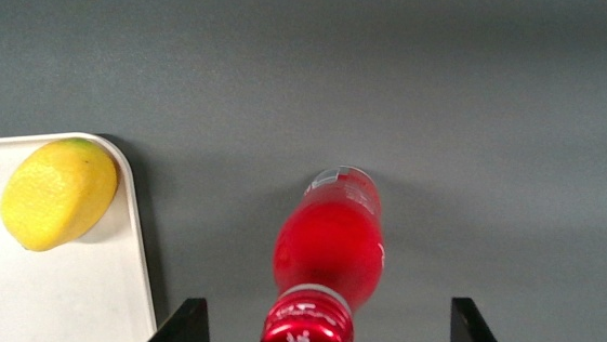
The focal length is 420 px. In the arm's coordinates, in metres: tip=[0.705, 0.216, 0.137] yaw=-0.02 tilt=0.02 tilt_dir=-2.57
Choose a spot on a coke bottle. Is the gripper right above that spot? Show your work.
Coke bottle: pixel (328, 251)
Spot straight below the gripper: (324, 306)
Error right in the picture ≈ 0.001 m
Error up in the picture ≈ 0.017 m
Picture right, in the arm's axes = (cos(yaw), sin(yaw)) = (cos(-0.02), sin(-0.02)) = (1.000, -0.020)
Picture up, in the arm's axes = (-sin(yaw), cos(yaw)) = (0.020, 1.000)
Move = error right * picture right + error up * picture up = 0.001 * (1.000, -0.020) + 0.017 * (0.020, 1.000) = (0.001, 0.017) m
Target = tip + move = (0.705, 0.216) + (0.001, 0.017) = (0.706, 0.233) m
Length of the move = sqrt(0.001^2 + 0.017^2) = 0.017 m
Lined up (within 0.02 m)? 0.017 < 0.02, so yes
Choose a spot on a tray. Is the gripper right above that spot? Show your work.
Tray: pixel (76, 300)
Spot straight below the gripper: (324, 306)
Error right in the picture ≈ -0.203 m
Error up in the picture ≈ -0.066 m
Picture right, in the arm's axes = (cos(yaw), sin(yaw)) = (cos(-0.02), sin(-0.02)) = (1.000, -0.020)
Picture up, in the arm's axes = (-sin(yaw), cos(yaw)) = (0.020, 1.000)
Move = error right * picture right + error up * picture up = -0.203 * (1.000, -0.020) + (-0.066) * (0.020, 1.000) = (-0.204, -0.062) m
Target = tip + move = (0.705, 0.216) + (-0.204, -0.062) = (0.501, 0.154) m
Length of the move = sqrt((-0.204)^2 + (-0.062)^2) = 0.213 m
Lined up (within 0.02 m)? 0.213 >= 0.02, so no
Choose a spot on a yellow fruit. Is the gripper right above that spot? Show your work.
Yellow fruit: pixel (61, 189)
Spot straight below the gripper: (324, 306)
Error right in the picture ≈ -0.165 m
Error up in the picture ≈ 0.029 m
Picture right, in the arm's axes = (cos(yaw), sin(yaw)) = (cos(-0.02), sin(-0.02)) = (1.000, -0.020)
Picture up, in the arm's axes = (-sin(yaw), cos(yaw)) = (0.020, 1.000)
Move = error right * picture right + error up * picture up = -0.165 * (1.000, -0.020) + 0.029 * (0.020, 1.000) = (-0.164, 0.032) m
Target = tip + move = (0.705, 0.216) + (-0.164, 0.032) = (0.541, 0.248) m
Length of the move = sqrt((-0.164)^2 + 0.032^2) = 0.167 m
Lined up (within 0.02 m)? 0.167 >= 0.02, so no
